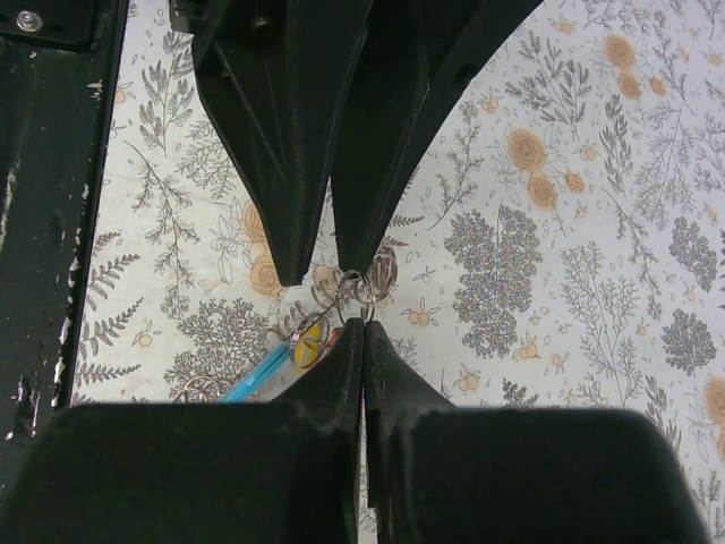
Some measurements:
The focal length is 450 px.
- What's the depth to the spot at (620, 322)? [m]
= 0.38
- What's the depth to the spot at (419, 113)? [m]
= 0.13
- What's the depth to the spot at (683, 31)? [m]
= 0.49
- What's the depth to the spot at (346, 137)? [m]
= 0.16
